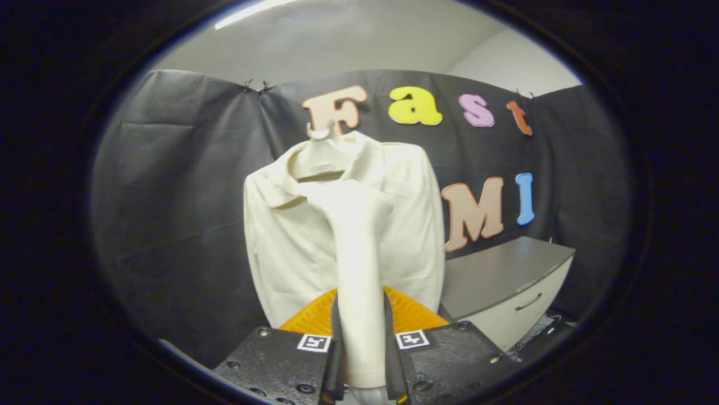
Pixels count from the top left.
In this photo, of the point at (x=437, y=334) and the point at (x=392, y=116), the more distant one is the point at (x=392, y=116).
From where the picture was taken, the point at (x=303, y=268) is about 31 cm away.
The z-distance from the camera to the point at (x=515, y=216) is 67 cm.
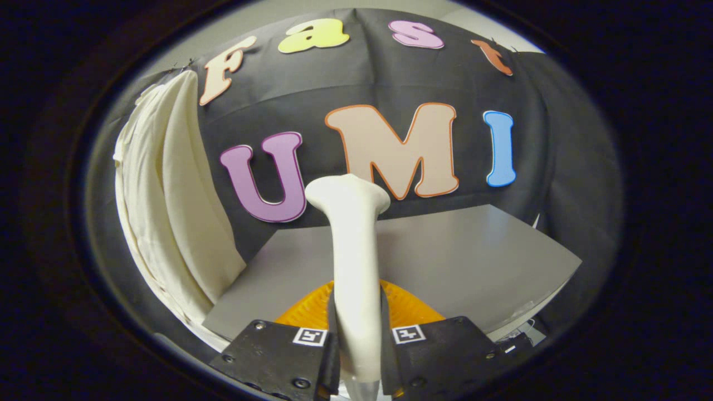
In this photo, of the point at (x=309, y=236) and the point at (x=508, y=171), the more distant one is the point at (x=508, y=171).
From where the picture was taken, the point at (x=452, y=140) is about 42 cm away.
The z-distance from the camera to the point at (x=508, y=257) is 18 cm.
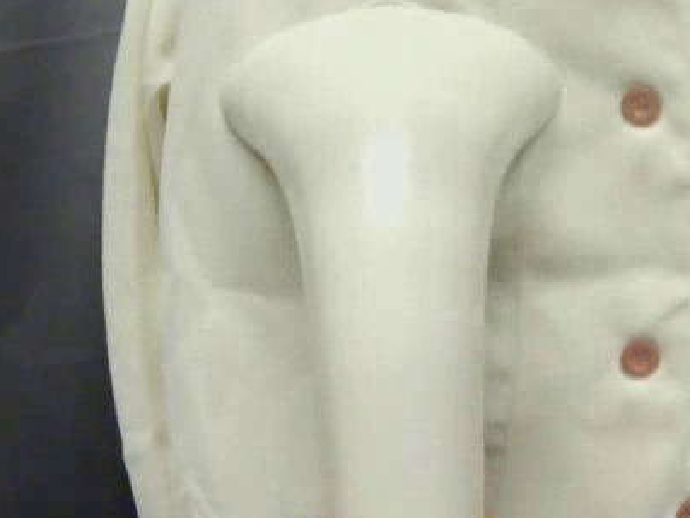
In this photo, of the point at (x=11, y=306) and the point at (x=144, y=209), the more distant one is the point at (x=11, y=306).
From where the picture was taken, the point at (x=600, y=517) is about 18 cm away.
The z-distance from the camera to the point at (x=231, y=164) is 20 cm.
